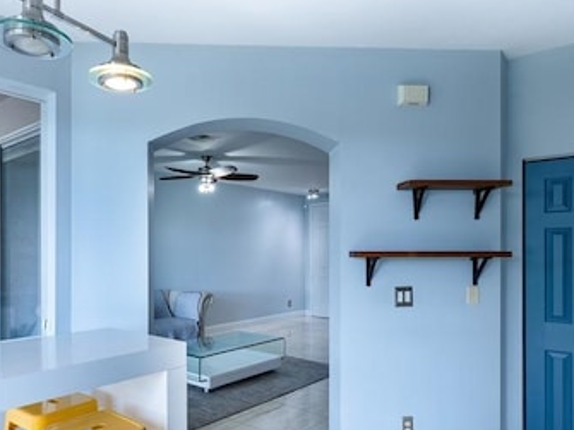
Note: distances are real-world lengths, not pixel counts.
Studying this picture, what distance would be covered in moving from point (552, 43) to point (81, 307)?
324 centimetres

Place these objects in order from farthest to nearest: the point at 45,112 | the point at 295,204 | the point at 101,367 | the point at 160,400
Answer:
1. the point at 295,204
2. the point at 45,112
3. the point at 160,400
4. the point at 101,367

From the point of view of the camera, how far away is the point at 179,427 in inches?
67.9

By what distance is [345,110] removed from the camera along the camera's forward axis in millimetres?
2808

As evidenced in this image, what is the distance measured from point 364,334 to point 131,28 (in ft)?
7.35

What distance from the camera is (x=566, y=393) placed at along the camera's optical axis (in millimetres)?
2769

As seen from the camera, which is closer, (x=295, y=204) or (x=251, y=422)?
(x=251, y=422)

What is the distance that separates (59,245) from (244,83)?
4.86 feet

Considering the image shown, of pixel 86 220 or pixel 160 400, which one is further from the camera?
pixel 86 220

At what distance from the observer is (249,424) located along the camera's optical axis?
345 centimetres

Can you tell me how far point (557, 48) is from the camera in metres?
2.91

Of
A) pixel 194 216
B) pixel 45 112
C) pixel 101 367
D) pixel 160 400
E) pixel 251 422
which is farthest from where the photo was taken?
pixel 194 216

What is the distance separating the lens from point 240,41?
2.71 meters

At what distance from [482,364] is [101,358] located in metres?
2.29

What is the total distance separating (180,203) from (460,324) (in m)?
5.20

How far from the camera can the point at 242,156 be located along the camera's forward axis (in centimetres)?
537

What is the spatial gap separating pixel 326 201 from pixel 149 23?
6.77m

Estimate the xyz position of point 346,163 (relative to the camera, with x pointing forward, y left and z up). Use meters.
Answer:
(2.78, -0.35, 0.31)

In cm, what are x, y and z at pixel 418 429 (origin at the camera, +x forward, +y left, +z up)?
(270, -80, -133)

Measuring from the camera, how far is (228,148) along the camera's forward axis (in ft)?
16.3

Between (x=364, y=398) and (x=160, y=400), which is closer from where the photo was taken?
(x=160, y=400)

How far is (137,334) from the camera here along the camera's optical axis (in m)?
1.90

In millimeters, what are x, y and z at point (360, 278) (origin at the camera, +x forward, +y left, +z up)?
(2716, -436, -397)
